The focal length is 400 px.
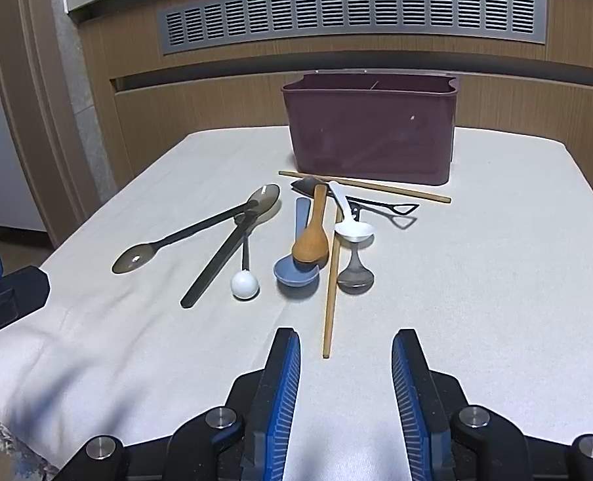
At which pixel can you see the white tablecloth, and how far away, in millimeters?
(510, 317), 252 millimeters

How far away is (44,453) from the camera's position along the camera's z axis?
20.3cm

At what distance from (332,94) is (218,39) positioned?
291 mm

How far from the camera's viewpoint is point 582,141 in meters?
0.474

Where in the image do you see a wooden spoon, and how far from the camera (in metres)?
(311, 238), 0.342 metres

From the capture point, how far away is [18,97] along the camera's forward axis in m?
0.604

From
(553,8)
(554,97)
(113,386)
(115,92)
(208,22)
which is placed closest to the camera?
(113,386)

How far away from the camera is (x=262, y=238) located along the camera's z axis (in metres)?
0.375

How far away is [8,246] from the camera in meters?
1.524

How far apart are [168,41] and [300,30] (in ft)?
0.773

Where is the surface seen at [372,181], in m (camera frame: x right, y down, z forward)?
(0.084, -0.067, 0.443)

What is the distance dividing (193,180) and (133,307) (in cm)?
23.1

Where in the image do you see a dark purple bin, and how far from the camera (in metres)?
(370, 134), 0.410 metres

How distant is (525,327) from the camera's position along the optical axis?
0.790ft

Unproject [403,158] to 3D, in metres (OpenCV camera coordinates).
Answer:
(0.112, -0.088, 0.413)

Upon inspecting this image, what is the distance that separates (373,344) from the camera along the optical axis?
10.06 inches

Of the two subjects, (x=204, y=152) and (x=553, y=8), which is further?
(x=204, y=152)

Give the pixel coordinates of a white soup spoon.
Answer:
[354,229]

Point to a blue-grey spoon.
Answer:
(295, 274)

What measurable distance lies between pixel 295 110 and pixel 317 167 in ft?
0.239

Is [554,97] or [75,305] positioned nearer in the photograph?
[75,305]

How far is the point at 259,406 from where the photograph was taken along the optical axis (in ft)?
0.278

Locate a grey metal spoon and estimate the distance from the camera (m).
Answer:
[356,274], 0.310 m
